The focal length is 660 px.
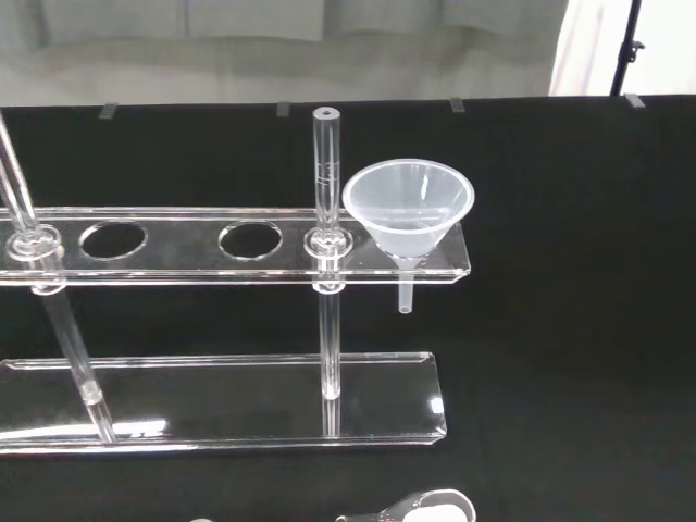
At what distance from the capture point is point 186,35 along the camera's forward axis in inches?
48.34

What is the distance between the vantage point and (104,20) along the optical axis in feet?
3.930

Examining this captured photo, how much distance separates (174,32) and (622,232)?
86.3 centimetres

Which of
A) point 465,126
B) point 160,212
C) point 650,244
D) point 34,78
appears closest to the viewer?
point 160,212

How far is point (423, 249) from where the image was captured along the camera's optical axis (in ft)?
1.498

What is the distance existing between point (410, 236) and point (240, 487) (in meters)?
0.255

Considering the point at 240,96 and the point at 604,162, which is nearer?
the point at 604,162

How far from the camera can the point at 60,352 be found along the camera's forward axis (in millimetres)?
642

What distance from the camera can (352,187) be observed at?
0.463 metres

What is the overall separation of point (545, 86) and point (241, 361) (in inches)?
39.06

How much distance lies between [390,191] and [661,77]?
3.705 feet

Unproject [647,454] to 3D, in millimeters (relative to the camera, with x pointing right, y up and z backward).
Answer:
(249, -162, -564)

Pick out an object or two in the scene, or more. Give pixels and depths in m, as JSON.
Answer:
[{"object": "funnel stand", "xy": [234, 241], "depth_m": 0.499}]

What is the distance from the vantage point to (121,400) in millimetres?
597

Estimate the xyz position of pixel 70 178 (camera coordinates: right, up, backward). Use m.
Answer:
(-0.363, 0.108, -0.866)

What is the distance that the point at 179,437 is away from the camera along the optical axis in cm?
56.8

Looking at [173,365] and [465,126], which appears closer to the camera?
[173,365]

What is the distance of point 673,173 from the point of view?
898mm
